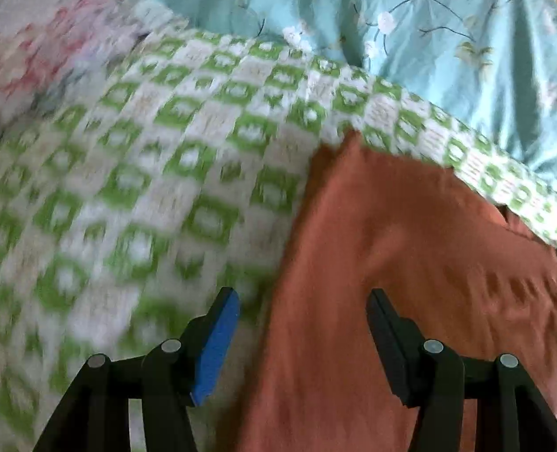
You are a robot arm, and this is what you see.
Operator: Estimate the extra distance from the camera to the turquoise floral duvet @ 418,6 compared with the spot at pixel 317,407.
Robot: 0.088 metres.
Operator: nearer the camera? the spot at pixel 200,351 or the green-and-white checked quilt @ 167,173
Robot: The spot at pixel 200,351.
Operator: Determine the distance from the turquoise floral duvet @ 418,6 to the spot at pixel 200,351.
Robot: 0.403 metres.
